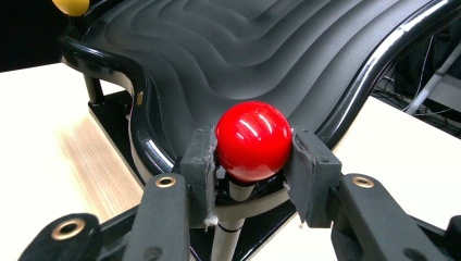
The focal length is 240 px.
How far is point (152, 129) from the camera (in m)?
0.135
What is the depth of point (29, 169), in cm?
23.5
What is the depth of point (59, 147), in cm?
26.1
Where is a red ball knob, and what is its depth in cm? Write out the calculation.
Position in the image: (253, 129)
Opposite edges: (253, 101), (253, 182)
Apparent span = 182 - 101 = 81 px
True span ≈ 3.0 cm
Depth = focal length * true span / apparent span = 240 * 3.0 / 81 = 8.9 cm
